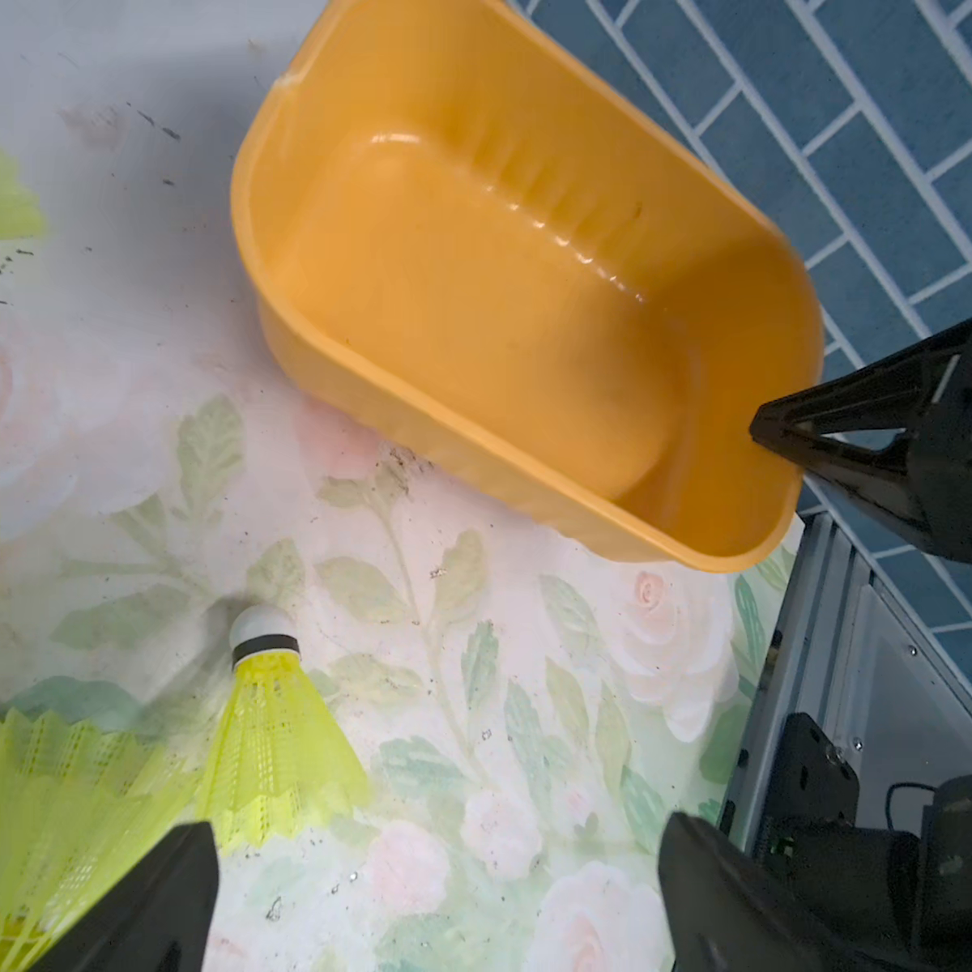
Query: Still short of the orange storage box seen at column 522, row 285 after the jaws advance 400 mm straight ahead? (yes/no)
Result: No.
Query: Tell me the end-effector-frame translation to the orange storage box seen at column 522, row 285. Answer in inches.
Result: Move the gripper 1.7 in to the right, 2.4 in up and 9.3 in forward.
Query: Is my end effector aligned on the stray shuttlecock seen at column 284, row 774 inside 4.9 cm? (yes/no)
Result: No.
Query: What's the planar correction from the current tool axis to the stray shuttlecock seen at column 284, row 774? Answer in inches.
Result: To line the gripper up with the stray shuttlecock seen at column 284, row 774 in its own frame, it should move 2.2 in to the left and 3.3 in down.
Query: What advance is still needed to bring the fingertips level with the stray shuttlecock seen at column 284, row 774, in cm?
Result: Approximately 7.7 cm.
